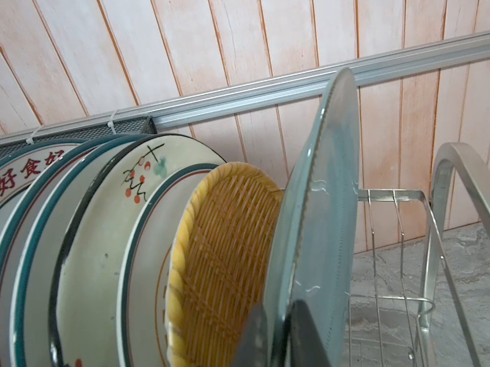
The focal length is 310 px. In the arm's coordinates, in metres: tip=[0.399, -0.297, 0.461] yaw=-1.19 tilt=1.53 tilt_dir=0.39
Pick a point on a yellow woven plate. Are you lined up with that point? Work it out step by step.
Yellow woven plate: pixel (227, 228)
Where the gripper would land if lowered straight down: (275, 322)
Gap right in the image ≈ -0.042 m
Gap up in the image ≈ 0.101 m
Image right, in the arm's axes = (cos(yaw), sin(yaw)) = (cos(-1.19), sin(-1.19)) = (0.372, -0.928)
Image up, in the arm's axes = (-sin(yaw), cos(yaw)) = (0.928, 0.372)
Move = gap right × image right + gap up × image up = -0.042 × (0.372, -0.928) + 0.101 × (0.928, 0.372) = (0.078, 0.077) m
Target = tip + move = (0.399, -0.297) + (0.078, 0.077) = (0.477, -0.220) m
Length of the move = √(0.078² + 0.077²) = 0.110 m
Lined up (within 0.02 m)? 0.110 ≥ 0.02, so no
